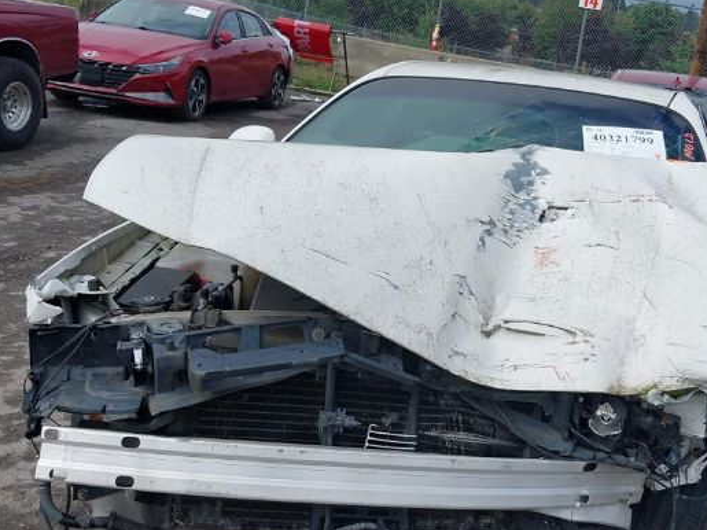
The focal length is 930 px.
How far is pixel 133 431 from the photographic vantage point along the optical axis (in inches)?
98.3

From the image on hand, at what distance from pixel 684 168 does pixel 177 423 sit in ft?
6.63

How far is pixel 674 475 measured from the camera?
2.57 meters

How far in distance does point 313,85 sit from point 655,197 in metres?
15.7

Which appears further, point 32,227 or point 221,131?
point 221,131

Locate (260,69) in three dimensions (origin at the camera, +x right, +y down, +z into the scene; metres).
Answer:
(-1.35, -2.85, 13.77)

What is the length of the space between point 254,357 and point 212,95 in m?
10.5

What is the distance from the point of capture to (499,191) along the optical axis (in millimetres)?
3044

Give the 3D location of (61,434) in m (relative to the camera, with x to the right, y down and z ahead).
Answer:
(-0.75, 0.44, 2.44)

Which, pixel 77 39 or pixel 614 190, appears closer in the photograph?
pixel 614 190

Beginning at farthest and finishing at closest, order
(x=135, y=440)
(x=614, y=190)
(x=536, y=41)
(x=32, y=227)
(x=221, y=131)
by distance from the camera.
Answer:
(x=536, y=41) > (x=221, y=131) > (x=32, y=227) > (x=614, y=190) > (x=135, y=440)

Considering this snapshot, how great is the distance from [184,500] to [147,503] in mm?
106

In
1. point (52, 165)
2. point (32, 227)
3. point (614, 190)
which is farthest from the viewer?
point (52, 165)

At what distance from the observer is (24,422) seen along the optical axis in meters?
4.11

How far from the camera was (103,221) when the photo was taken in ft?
24.5

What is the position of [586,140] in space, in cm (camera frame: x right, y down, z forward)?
(100, -53, 394)

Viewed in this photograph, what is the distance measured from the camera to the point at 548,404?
2565 mm

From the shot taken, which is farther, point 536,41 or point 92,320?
point 536,41

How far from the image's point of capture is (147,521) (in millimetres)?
2574

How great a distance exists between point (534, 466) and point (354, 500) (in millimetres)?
505

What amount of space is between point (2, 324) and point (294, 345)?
3122 millimetres

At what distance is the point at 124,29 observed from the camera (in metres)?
12.0

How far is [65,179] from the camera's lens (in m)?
8.46
